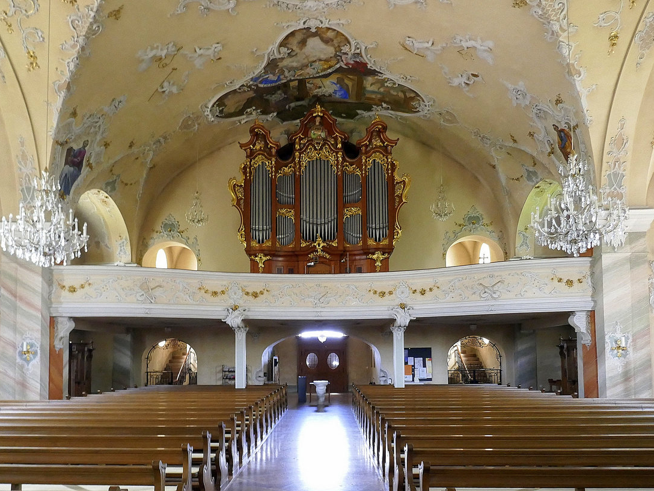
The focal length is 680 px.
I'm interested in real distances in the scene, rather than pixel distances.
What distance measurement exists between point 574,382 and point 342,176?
30.7 feet

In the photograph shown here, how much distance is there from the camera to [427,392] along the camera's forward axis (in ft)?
47.9

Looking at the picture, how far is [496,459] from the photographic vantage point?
20.0ft

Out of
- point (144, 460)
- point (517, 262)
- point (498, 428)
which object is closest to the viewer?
point (144, 460)

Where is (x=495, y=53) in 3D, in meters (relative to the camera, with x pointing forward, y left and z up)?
(16.19, -4.02, 4.58)

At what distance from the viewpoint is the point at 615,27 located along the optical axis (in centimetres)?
1408

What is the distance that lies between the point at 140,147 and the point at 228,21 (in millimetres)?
5449

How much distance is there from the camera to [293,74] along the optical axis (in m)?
19.9

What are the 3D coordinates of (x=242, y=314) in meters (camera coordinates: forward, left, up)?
(18.39, 2.30, -1.89)

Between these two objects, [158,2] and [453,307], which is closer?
[158,2]

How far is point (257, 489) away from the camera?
8.84m

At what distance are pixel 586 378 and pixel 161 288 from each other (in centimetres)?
1083

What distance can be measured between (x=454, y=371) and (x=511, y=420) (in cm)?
1909

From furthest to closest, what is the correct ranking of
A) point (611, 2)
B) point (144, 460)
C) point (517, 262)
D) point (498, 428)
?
point (517, 262)
point (611, 2)
point (498, 428)
point (144, 460)

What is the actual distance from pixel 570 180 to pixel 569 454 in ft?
21.6

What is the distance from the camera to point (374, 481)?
9.43 m

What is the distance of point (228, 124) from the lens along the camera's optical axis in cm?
2214

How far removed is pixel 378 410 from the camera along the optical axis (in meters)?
10.9

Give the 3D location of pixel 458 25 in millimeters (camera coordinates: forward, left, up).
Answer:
(15735, -3068, 5109)

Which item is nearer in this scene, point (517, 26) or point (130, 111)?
point (517, 26)

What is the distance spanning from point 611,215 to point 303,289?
29.0 ft

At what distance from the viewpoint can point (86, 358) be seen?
817 inches

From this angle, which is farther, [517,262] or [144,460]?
[517,262]
